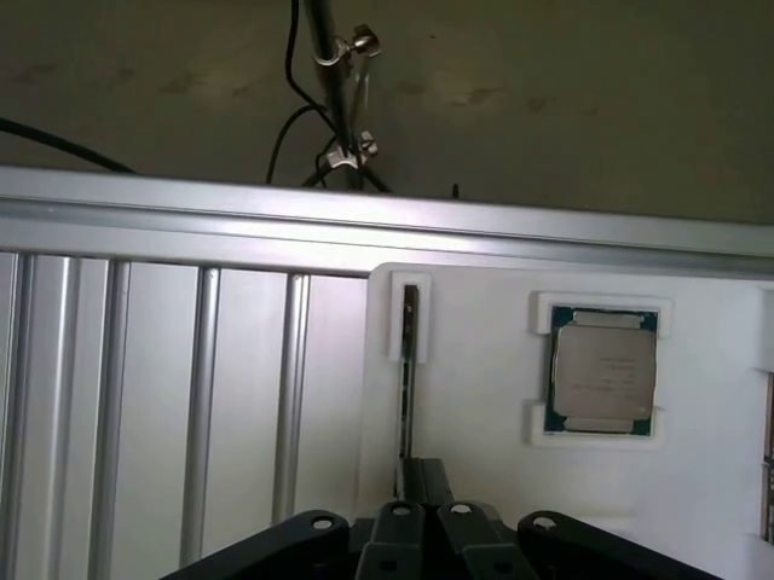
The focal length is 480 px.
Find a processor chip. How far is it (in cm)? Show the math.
Pixel: (602, 349)
Opposite edges: (598, 431), (606, 310)
Size in the image = √((606 - 598)² + (431 - 310)²) = 121 px
Actual size ≈ 5.0 cm
Distance from the camera = focal length · actual size / size in the image = 480 · 5.0 / 121 = 19.8 cm
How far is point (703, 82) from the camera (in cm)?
113.0
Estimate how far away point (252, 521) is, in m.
0.214
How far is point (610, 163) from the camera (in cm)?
110.4
